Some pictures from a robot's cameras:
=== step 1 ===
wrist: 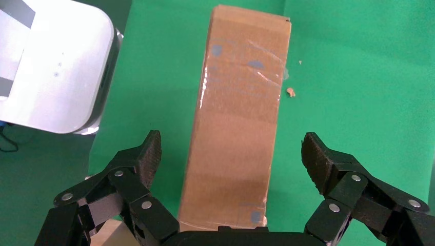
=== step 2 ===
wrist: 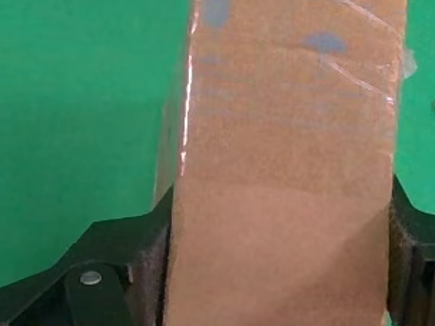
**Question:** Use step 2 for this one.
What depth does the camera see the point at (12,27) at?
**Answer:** 39.7 cm

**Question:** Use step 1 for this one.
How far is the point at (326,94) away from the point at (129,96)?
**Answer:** 34.8 cm

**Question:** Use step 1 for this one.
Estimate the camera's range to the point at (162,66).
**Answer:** 38.8 cm

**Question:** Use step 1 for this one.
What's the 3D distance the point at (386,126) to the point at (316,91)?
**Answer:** 14.2 cm

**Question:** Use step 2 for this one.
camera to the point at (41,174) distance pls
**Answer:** 38.3 cm

